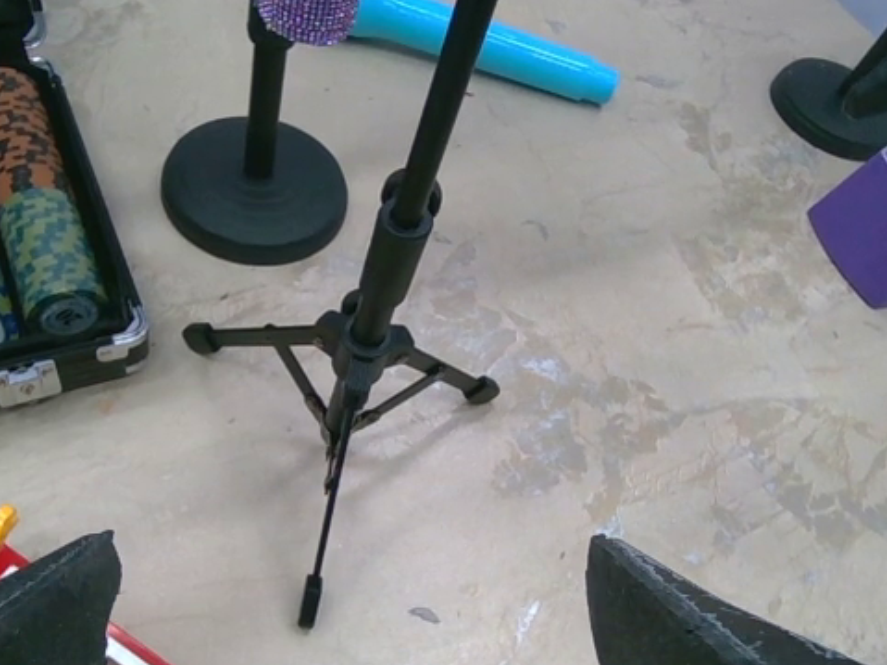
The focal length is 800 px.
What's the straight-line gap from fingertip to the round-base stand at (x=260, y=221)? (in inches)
13.4

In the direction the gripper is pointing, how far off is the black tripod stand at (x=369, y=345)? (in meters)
0.156

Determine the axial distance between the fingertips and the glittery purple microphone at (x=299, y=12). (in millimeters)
211

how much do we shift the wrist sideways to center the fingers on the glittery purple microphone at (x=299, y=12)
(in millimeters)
left by 25

